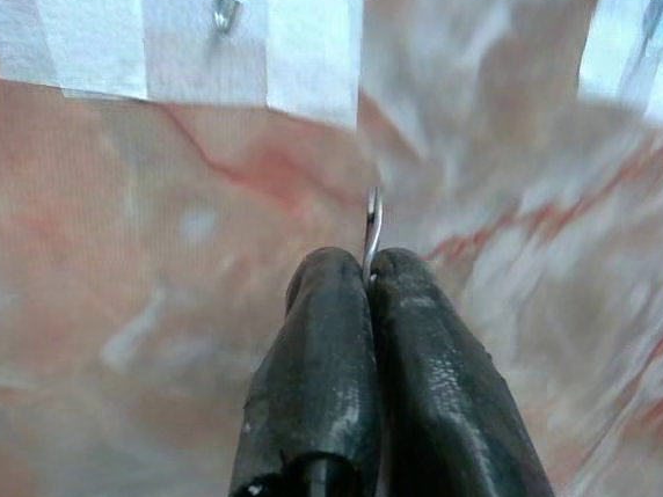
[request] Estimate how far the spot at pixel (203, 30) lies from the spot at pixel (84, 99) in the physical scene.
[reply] 38 millimeters
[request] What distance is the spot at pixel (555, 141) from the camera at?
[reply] 215 millimeters
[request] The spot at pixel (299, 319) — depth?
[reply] 68 millimeters
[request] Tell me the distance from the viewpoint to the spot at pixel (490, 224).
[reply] 216 millimeters
